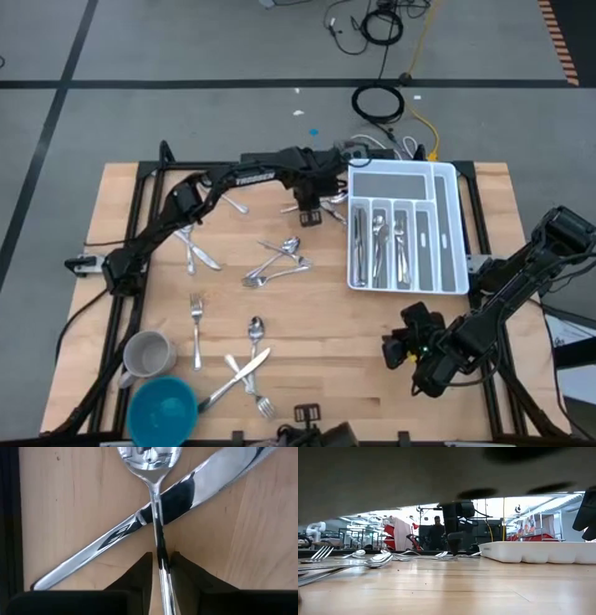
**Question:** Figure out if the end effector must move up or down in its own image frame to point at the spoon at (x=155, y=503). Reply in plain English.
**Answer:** Needs to go up.

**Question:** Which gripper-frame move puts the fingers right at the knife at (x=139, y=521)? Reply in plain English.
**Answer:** 0.017 m left, 0.028 m up and 0.001 m back.

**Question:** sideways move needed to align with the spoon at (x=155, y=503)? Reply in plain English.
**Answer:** For the spoon at (x=155, y=503): 0.006 m left.

